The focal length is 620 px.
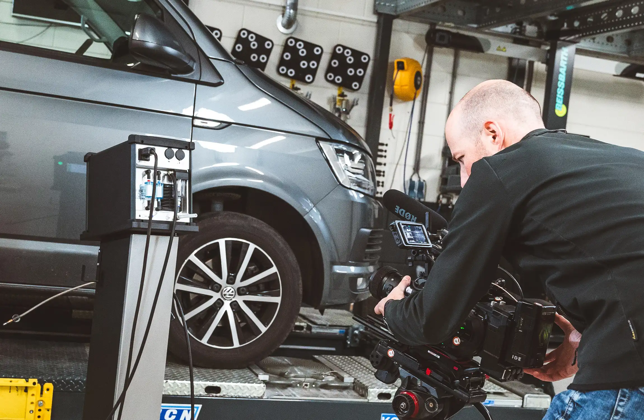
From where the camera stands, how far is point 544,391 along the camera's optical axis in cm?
292

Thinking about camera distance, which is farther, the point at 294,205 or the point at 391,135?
the point at 391,135

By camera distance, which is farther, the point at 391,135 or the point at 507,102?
the point at 391,135

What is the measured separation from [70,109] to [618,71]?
6407mm

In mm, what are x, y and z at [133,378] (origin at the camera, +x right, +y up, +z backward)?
(-467, -419, -1538)

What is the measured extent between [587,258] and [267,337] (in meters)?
1.66

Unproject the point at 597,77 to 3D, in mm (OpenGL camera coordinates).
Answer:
(3209, 1543, -7215)

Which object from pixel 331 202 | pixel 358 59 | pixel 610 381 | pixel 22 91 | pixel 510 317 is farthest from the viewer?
pixel 358 59

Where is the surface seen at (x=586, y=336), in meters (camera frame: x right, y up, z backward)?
(0.52, -0.25, -1.22)

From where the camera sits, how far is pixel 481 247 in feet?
4.29

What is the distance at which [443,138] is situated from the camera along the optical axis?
678cm

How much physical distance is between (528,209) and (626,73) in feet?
21.9

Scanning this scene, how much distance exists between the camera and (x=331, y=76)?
6367mm

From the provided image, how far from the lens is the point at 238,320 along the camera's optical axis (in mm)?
2602

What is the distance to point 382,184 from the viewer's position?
658cm

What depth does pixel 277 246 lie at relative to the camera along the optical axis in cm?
262

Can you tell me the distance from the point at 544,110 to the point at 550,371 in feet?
17.0

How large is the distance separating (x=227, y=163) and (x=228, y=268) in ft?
1.43

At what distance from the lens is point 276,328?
8.61 ft

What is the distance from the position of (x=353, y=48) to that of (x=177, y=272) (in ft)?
15.2

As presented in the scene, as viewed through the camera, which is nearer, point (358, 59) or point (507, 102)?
point (507, 102)

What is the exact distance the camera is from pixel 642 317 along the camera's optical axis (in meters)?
1.13

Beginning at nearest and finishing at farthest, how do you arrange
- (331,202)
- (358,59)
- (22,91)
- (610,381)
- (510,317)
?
1. (610,381)
2. (510,317)
3. (22,91)
4. (331,202)
5. (358,59)
